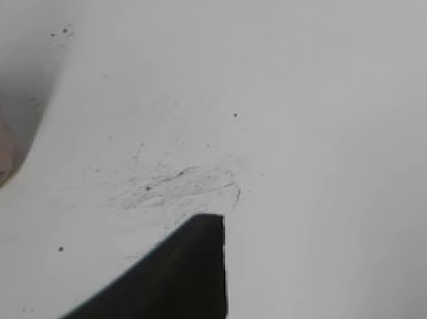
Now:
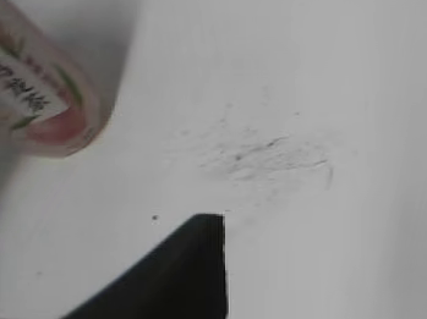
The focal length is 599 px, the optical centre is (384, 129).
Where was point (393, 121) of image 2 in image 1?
[297, 146]
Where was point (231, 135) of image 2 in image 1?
[143, 169]
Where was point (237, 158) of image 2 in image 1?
[148, 188]
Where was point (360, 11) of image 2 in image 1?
[266, 61]
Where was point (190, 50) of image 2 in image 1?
[106, 101]
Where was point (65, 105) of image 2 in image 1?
out of view
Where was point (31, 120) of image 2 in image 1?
out of view
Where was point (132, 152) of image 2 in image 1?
[43, 191]
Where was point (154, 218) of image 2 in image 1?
[60, 249]
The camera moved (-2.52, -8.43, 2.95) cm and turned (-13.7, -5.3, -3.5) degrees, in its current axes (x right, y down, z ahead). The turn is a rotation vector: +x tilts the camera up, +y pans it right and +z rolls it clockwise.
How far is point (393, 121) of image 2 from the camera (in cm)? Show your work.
Match in image 1: (297, 146)
Lens distortion: small
Corrected for the turn = (297, 146) rotated by (13.7, 5.3, 3.5) degrees = (355, -2)
Shift in y = -2 - 121 = -123 px
Pixels from centre = -2 - 129 = -131 px
Depth = (focal length * move down - pixels from centre * move ahead) / shift = (599 * (-8.43) - (-131) * 2.95) / (-123) = (-5049.57 - (-386.45)) / (-123) = -4663.12 / (-123) = 37.9 cm
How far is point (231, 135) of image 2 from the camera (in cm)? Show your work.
Match in image 1: (143, 169)
Lens distortion: small
Corrected for the turn = (143, 169) rotated by (13.7, 5.3, 3.5) degrees = (205, 13)
Shift in y = 13 - 135 = -122 px
Pixels from centre = 13 - 129 = -116 px
Depth = (focal length * move down - pixels from centre * move ahead) / shift = (599 * (-8.43) - (-116) * 2.95) / (-122) = (-5049.57 - (-342.2)) / (-122) = -4707.37 / (-122) = 38.6 cm
